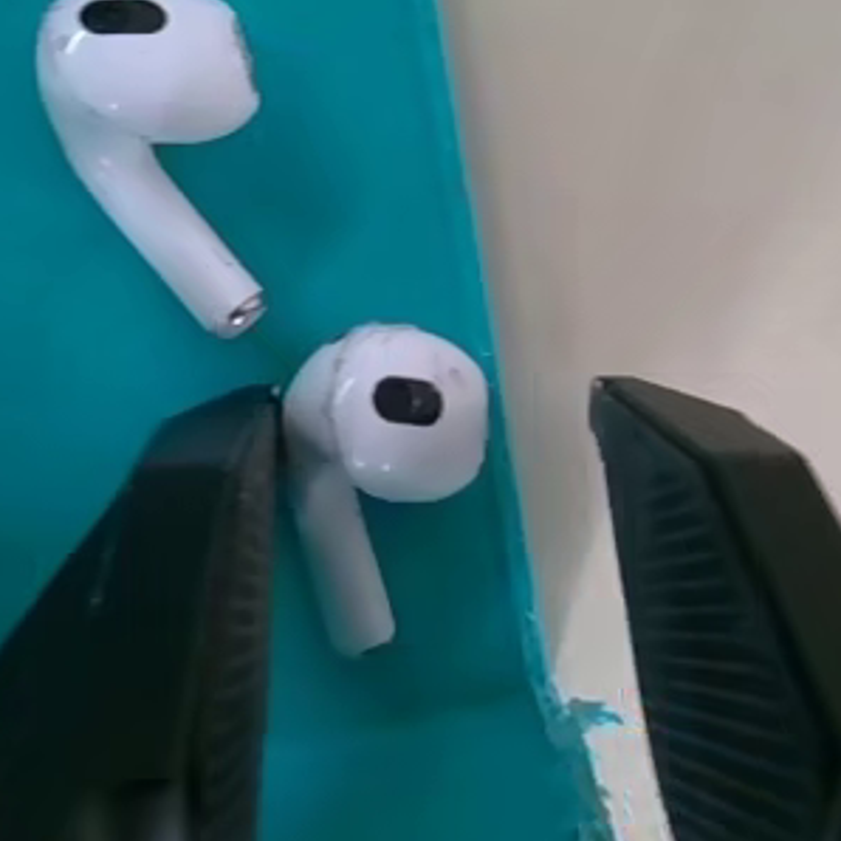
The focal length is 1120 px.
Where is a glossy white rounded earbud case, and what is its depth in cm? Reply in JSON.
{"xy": [388, 410], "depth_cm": 9.5}
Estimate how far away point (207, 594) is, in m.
0.066
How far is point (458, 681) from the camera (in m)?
0.106
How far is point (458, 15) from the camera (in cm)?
10.6
